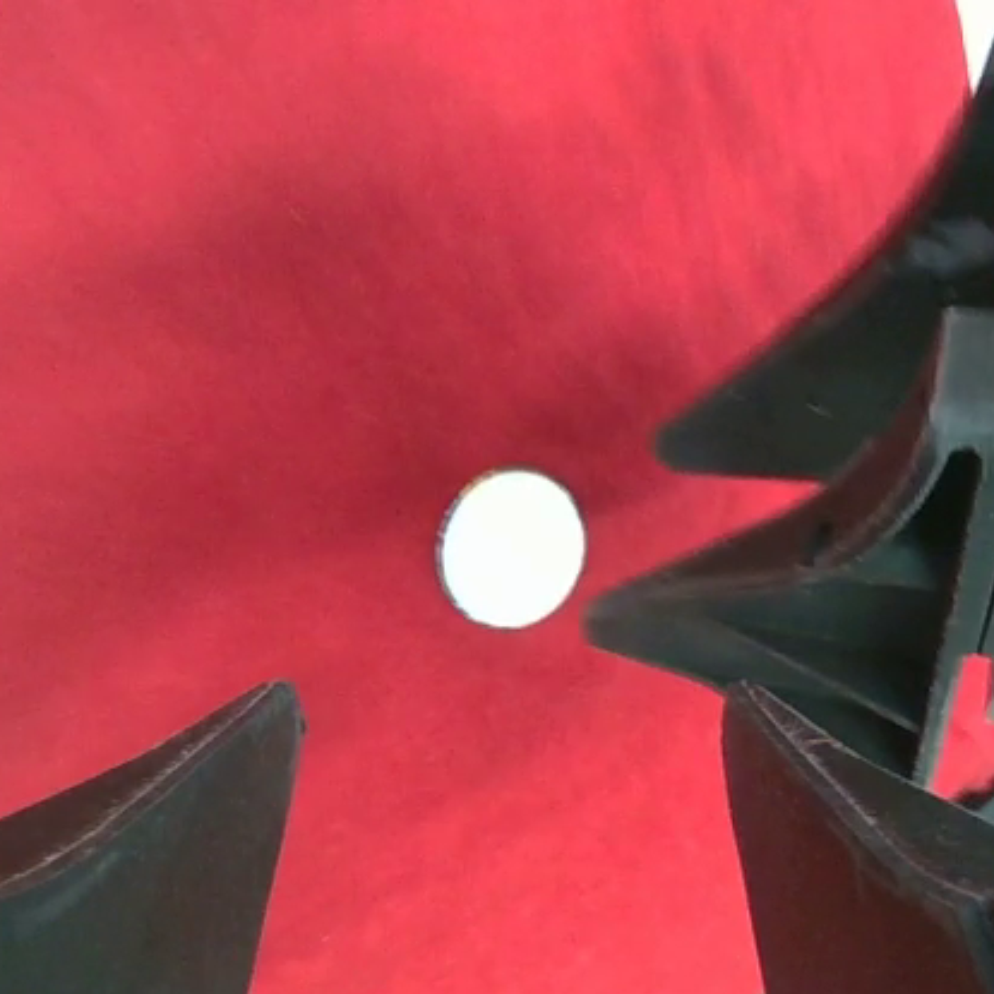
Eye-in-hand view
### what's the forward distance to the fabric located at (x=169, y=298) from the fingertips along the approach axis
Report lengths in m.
0.09 m or so.

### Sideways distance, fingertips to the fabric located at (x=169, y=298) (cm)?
7 cm left to line up with the fabric located at (x=169, y=298).

